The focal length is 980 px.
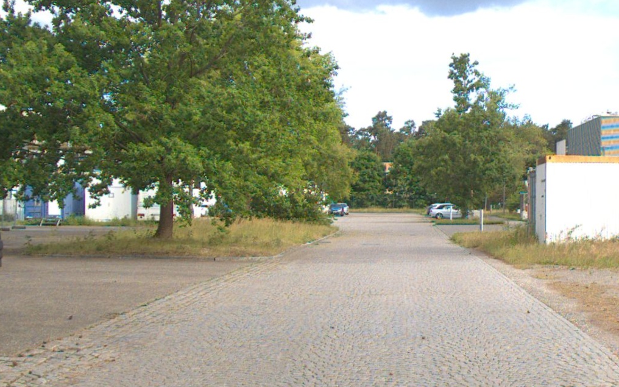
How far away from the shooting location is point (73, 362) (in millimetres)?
9800

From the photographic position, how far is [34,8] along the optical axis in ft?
100

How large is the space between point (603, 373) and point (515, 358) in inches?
42.2

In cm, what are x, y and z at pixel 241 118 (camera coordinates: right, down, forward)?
(-181, -193, 2708)

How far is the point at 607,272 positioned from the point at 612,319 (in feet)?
28.4

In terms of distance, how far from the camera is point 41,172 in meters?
27.7

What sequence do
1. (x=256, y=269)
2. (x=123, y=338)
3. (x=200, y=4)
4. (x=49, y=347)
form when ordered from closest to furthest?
(x=49, y=347)
(x=123, y=338)
(x=256, y=269)
(x=200, y=4)

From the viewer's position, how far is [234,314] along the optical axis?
14037 millimetres

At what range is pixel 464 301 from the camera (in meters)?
15.1

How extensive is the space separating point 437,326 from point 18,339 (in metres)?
4.81

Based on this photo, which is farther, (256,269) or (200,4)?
(200,4)

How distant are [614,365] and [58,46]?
21.9 meters

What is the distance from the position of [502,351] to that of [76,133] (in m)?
17.9

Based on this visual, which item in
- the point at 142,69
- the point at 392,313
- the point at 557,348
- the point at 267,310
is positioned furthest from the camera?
the point at 142,69

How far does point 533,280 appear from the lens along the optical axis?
19.1 m

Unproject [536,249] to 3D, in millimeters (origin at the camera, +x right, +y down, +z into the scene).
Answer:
(6138, 1453, 26203)

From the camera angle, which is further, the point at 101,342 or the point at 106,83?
the point at 106,83

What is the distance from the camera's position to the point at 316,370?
914 cm

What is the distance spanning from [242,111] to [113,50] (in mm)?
4187

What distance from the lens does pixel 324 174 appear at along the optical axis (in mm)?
54194

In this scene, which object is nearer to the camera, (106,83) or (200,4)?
(106,83)

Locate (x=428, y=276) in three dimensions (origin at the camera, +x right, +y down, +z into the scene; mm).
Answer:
(2467, 1645, 20296)

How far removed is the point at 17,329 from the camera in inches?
479
